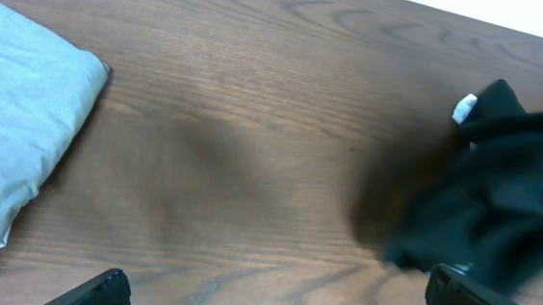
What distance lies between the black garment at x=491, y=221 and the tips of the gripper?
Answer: 11.4 inches, roughly.
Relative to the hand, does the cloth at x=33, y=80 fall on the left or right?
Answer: I'm going with left.
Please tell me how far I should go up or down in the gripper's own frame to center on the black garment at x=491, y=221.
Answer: You'd move 3.9 inches down.
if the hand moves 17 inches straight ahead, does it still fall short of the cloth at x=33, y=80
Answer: no
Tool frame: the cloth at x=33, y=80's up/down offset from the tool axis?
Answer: The cloth at x=33, y=80 is 0.8 inches up.
